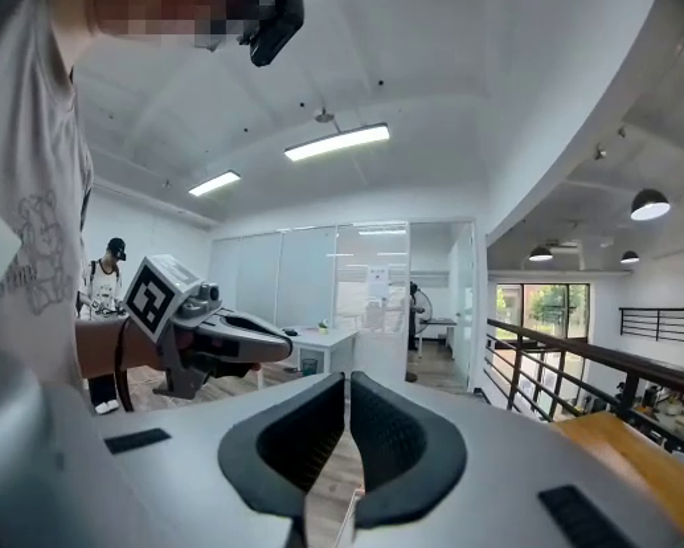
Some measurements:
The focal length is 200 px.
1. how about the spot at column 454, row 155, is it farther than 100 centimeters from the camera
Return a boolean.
True
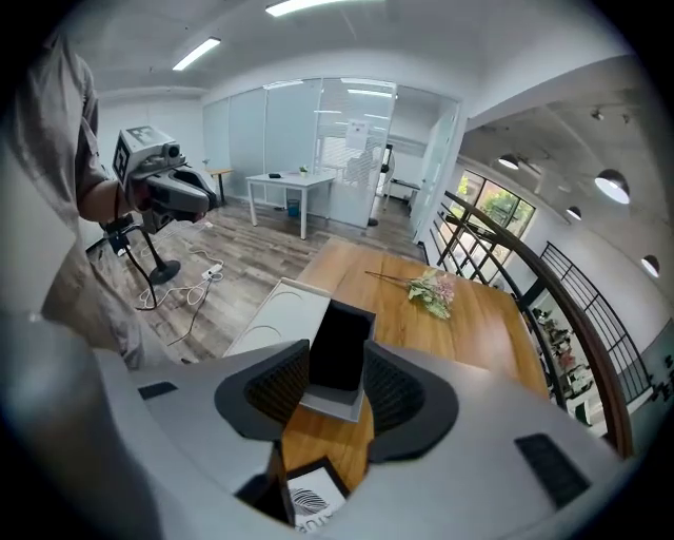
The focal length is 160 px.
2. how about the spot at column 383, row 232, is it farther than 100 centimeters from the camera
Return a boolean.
True
